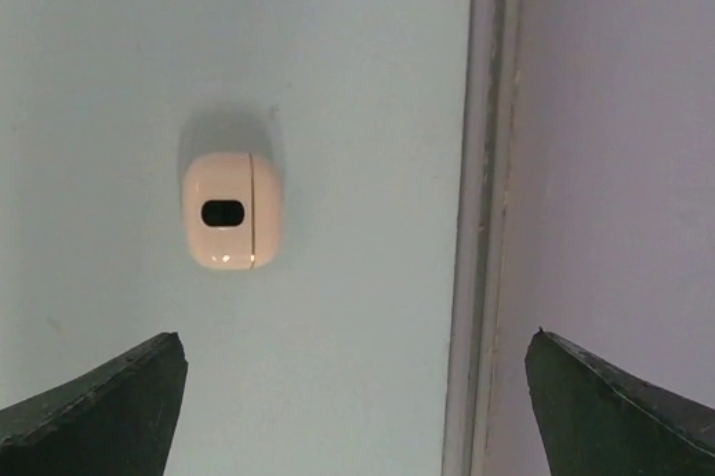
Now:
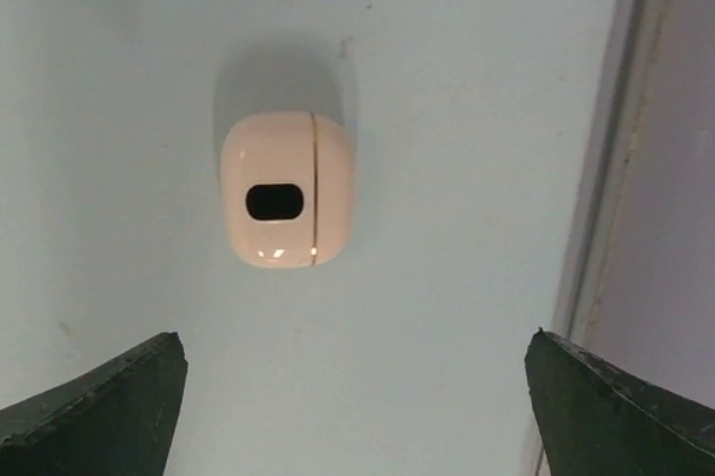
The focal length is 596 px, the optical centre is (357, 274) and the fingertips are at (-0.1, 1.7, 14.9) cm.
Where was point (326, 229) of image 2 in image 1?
[262, 238]
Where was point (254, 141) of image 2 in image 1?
[208, 170]
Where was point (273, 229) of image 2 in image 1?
[222, 236]
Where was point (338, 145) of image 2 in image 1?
[270, 176]
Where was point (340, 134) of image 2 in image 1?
[271, 169]
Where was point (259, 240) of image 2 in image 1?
[211, 246]
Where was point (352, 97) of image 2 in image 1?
[280, 148]
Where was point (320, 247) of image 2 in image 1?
[258, 253]
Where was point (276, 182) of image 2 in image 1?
[224, 198]
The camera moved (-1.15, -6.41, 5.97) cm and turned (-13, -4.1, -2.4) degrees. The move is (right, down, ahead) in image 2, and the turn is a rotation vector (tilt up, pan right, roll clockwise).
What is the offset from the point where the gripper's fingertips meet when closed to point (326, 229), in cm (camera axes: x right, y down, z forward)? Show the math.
In image 1: (262, 238)
Lens distortion: small
With the camera's turn undone = (262, 238) rotated by (13, 4.1, 2.4) degrees = (307, 96)
Disparity in y = 96 - 229 = -133 px
Pixels from centre = 96 - 274 = -178 px
Depth = (focal length × move down - pixels from centre × move ahead) / disparity = (596 × (-6.41) - (-178) × 5.97) / (-133) = (-3820.36 - (-1062.66)) / (-133) = -2757.7 / (-133) = 20.7 cm
Right of the camera = (x - centre x) × depth / focal length = (326 - 357) × 20.7 / 596 = -1.1 cm
Down from the camera = (y - centre y) × depth / focal length = (229 - 274) × 20.7 / 596 = -1.6 cm
Offset = (right, down, depth) - fingertips = (-1.1, -1.6, 20.7) - (-0.1, 1.7, 14.9) = (-1.0, -3.3, 5.8) cm
Between the fingers? no
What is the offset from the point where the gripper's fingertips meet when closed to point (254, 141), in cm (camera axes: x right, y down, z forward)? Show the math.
In image 1: (208, 170)
Lens distortion: small
With the camera's turn undone = (208, 170) rotated by (13, 4.1, 2.4) degrees = (252, 19)
Disparity in y = 19 - 141 = -122 px
Pixels from centre = 19 - 274 = -255 px
Depth = (focal length × move down - pixels from centre × move ahead) / disparity = (596 × (-6.41) - (-255) × 5.97) / (-122) = (-3820.36 - (-1522.35)) / (-122) = -2298.01 / (-122) = 18.8 cm
Right of the camera = (x - centre x) × depth / focal length = (254 - 357) × 18.8 / 596 = -3.2 cm
Down from the camera = (y - centre y) × depth / focal length = (141 - 274) × 18.8 / 596 = -4.2 cm
Offset = (right, down, depth) - fingertips = (-3.2, -4.2, 18.8) - (-0.1, 1.7, 14.9) = (-3.1, -5.9, 3.9) cm
Between the fingers? no
